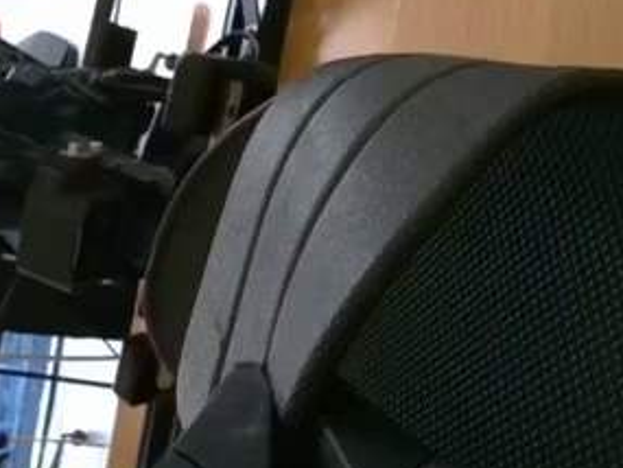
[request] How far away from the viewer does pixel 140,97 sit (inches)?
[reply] Roughly 19.2 inches.
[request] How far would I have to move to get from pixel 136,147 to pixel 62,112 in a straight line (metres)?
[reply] Roughly 0.067 metres in a straight line.
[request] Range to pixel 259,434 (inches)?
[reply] Around 3.0 inches.
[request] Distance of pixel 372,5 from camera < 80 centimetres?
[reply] yep
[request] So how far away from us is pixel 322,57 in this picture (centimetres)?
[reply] Approximately 51.8 centimetres.
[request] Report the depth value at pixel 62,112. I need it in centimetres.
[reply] Depth: 43.7 centimetres.
